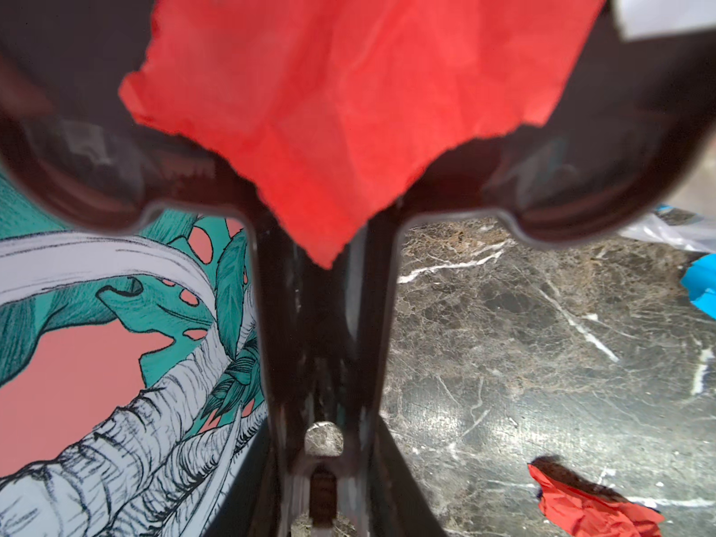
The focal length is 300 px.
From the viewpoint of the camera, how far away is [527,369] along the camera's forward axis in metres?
0.334

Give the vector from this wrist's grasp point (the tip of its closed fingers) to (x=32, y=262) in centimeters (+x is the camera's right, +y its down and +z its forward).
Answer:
(-24.1, -5.2, 11.1)

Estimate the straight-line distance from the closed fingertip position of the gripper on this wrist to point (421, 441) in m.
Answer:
0.330

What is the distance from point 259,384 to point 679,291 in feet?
1.636

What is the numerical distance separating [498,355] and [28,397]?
1.378 feet

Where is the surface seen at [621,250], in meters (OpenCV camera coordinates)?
(0.233, -0.015, 0.299)

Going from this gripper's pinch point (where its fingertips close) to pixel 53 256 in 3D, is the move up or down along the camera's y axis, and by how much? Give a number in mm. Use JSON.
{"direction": "up", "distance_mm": 57}

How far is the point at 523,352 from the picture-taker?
1.092 feet

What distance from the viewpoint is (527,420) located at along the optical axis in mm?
340

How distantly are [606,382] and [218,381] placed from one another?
1.411ft

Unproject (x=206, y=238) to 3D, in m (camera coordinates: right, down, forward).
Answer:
(-0.199, -0.037, 0.371)

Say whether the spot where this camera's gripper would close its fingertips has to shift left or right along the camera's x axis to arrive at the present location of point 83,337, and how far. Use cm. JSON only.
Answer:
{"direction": "left", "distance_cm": 22.9}

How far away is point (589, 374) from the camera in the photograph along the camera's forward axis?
318mm

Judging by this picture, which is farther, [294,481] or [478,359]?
[478,359]

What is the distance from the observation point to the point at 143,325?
0.954 feet

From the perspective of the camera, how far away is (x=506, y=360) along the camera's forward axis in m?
0.339

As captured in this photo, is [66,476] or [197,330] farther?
[197,330]

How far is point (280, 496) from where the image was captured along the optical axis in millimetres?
63

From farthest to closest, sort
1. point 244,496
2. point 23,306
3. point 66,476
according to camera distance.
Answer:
point 66,476 > point 23,306 > point 244,496

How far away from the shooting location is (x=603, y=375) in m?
0.315

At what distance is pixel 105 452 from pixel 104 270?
6.23 inches

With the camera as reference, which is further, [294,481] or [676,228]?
[676,228]

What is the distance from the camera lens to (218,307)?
0.393 meters

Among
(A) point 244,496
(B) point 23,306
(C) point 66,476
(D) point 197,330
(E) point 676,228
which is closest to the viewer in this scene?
(A) point 244,496

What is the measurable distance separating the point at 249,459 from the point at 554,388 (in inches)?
13.74

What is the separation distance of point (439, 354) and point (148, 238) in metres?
0.342

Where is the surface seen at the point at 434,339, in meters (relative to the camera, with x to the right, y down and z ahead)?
(0.085, 0.075, 0.360)
